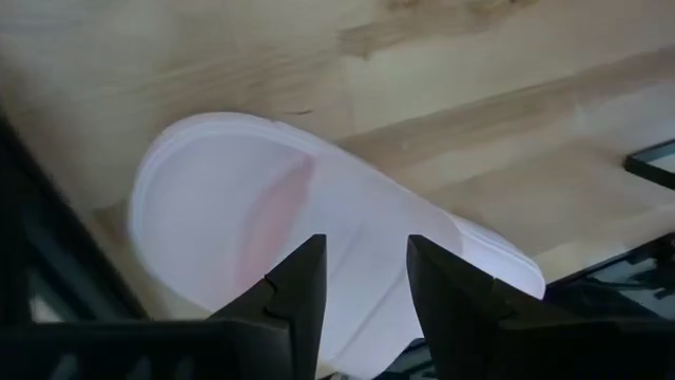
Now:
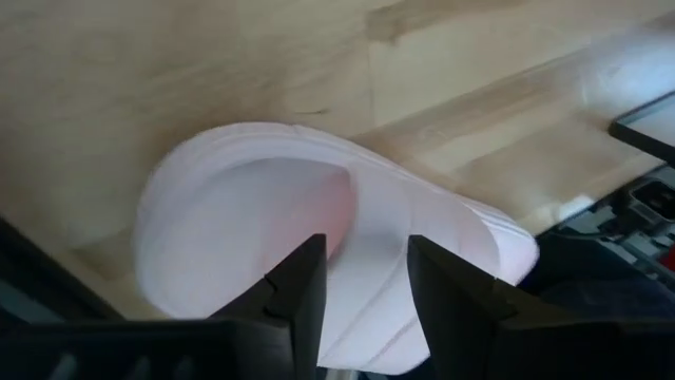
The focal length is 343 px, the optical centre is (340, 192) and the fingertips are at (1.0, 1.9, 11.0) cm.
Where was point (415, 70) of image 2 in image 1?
[391, 83]
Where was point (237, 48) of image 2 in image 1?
[230, 52]
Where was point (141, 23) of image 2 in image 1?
[156, 27]
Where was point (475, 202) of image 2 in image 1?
[468, 221]
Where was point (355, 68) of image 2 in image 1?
[332, 77]
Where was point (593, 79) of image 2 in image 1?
[591, 107]
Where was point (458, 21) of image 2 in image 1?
[430, 42]
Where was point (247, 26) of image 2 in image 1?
[239, 35]
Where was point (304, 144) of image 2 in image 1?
[280, 133]
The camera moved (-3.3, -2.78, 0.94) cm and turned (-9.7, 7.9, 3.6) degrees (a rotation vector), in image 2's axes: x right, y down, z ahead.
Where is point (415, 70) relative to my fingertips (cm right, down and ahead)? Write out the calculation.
In image 1: (391, 83)
Lens distortion: small
Without the rotation = (391, 83) rotated by (9.7, -7.9, -3.6) degrees = (336, 14)
Shift in x = 336 - 415 = -79 px
Pixels from centre = 336 - 340 = -4 px
Depth = (focal length × move right - pixels from centre × move ahead) / shift = (343 × (-3.3) - (-4) × 0.94) / (-79) = (-1131.9 - (-3.76)) / (-79) = -1128.14 / (-79) = 14.3 cm
Right of the camera = (x - centre x) × depth / focal length = (415 - 340) × 14.3 / 343 = 3.1 cm
Down from the camera = (y - centre y) × depth / focal length = (70 - 192) × 14.3 / 343 = -5.1 cm
From the fingertips = (right, down, depth) - fingertips = (3.1, -5.1, 14.3) - (1.0, 1.9, 11.0) = (2.1, -7.0, 3.3) cm
Is that point where the fingertips would close? no
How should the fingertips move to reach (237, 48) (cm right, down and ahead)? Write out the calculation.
In image 1: (230, 52)
Lens distortion: small
Without the rotation = (230, 52) rotated by (9.7, -7.9, -3.6) degrees = (150, -23)
Shift in x = 150 - 237 = -87 px
Pixels from centre = 150 - 340 = -190 px
Depth = (focal length × move right - pixels from centre × move ahead) / shift = (343 × (-3.3) - (-190) × 0.94) / (-87) = (-1131.9 - (-178.6)) / (-87) = -953.3 / (-87) = 11.0 cm
Right of the camera = (x - centre x) × depth / focal length = (237 - 340) × 11.0 / 343 = -3.3 cm
Down from the camera = (y - centre y) × depth / focal length = (48 - 192) × 11.0 / 343 = -4.6 cm
From the fingertips = (right, down, depth) - fingertips = (-3.3, -4.6, 11.0) - (1.0, 1.9, 11.0) = (-4.3, -6.5, 0.0) cm
Is that point where the fingertips would close? no
